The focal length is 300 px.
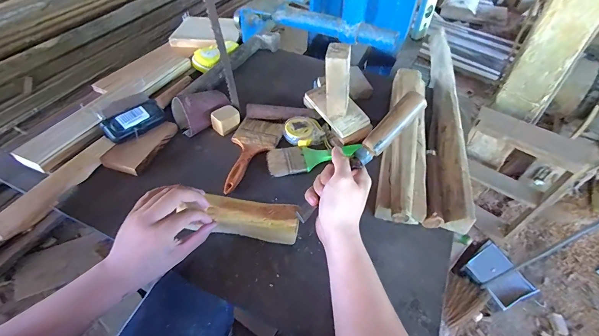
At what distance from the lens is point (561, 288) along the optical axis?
123.4 centimetres

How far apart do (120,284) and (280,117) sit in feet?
1.33

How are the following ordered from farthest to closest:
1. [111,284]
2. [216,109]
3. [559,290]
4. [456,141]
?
[559,290] → [216,109] → [456,141] → [111,284]

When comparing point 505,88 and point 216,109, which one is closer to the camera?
point 216,109

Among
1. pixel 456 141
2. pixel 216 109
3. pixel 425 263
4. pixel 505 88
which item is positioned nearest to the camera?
pixel 425 263

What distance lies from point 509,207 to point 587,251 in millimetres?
342

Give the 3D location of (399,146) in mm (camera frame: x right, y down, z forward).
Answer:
(167, -37, 507)

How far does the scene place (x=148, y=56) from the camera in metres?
0.79

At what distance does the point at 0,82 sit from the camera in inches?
47.69

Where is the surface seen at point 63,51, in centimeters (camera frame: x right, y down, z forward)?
(-106.6, -52.6, 137.5)

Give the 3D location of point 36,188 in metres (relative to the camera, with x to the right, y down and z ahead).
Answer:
(-0.403, 0.031, 0.468)

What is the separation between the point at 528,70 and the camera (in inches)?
40.46

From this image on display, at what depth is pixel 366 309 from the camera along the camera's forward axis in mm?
340

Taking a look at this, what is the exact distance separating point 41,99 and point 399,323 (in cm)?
162.1

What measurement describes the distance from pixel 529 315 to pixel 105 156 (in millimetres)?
1471

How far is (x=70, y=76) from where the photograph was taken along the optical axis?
138.4cm

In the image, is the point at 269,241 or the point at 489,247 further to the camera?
the point at 489,247

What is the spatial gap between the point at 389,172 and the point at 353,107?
0.16m

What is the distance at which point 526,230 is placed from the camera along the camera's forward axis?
1394 millimetres

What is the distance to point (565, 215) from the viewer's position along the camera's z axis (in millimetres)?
1409

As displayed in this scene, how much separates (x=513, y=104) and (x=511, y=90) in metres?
0.05

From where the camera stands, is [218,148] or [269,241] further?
[218,148]

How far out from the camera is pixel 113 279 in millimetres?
359
